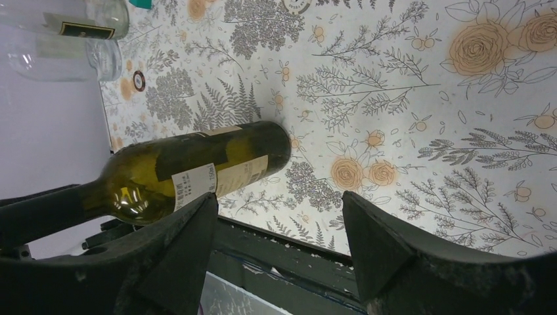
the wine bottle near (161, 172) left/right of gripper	left
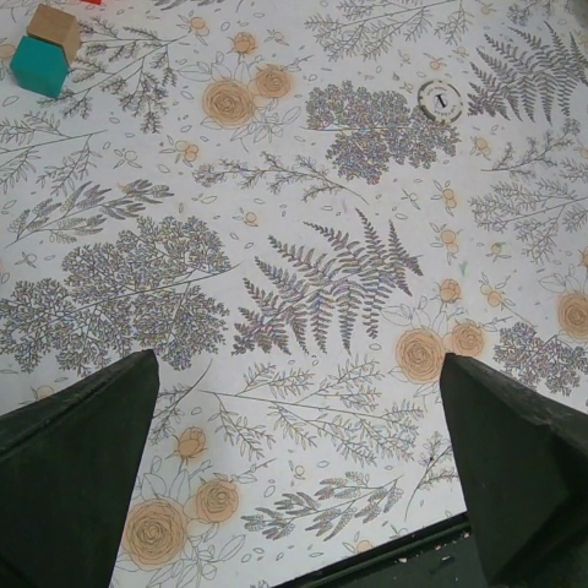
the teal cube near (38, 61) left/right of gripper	left
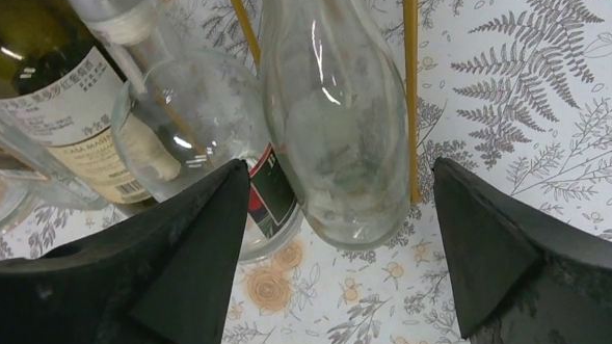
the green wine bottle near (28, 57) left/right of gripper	left
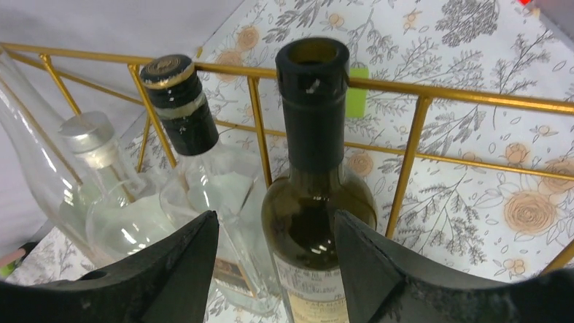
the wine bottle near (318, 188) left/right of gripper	right
